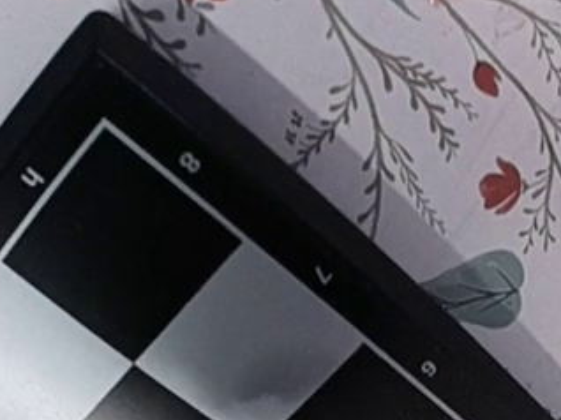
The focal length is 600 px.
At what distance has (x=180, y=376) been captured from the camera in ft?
0.364

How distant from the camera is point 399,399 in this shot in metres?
0.119

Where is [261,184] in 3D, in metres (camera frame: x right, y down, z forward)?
(-0.003, -0.004, 0.105)

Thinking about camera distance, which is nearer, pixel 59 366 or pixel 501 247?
pixel 59 366

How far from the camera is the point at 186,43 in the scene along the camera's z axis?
11.4 cm

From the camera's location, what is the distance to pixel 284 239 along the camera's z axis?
10.8 centimetres

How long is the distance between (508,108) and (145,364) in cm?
9.3

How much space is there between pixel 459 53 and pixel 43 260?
0.305 feet

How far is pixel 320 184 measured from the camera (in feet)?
0.406

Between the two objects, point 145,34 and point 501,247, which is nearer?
point 145,34

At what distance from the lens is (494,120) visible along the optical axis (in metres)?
0.126

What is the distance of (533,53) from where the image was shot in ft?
0.407

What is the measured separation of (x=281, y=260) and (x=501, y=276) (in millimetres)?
58

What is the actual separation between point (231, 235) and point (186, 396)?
0.033m

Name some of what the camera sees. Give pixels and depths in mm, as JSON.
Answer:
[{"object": "black-and-white chequered board", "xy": [122, 256], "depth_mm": 105}]

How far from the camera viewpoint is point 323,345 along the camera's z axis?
11.4cm

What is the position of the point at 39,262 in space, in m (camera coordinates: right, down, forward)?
(-0.043, 0.009, 0.103)
